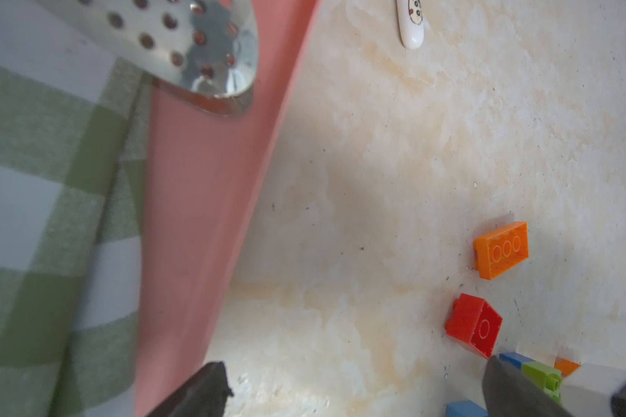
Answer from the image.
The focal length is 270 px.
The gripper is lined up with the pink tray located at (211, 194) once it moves six centimetres to the left and four centimetres up.
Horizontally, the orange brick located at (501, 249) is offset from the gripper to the right.
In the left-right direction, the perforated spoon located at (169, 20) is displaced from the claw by four centimetres to the left.
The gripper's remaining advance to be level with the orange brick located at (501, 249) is thirteen centimetres.
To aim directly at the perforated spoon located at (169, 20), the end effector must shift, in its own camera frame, up.
